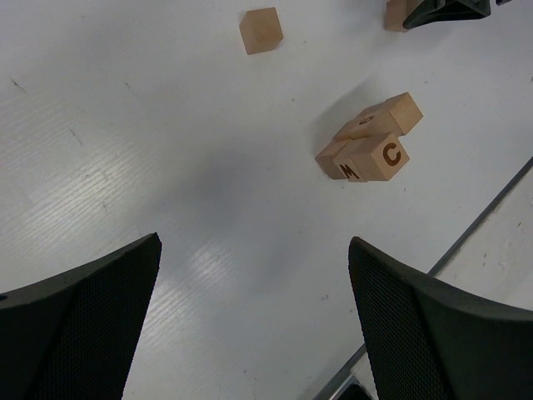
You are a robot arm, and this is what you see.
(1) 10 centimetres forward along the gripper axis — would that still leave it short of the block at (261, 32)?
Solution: Yes
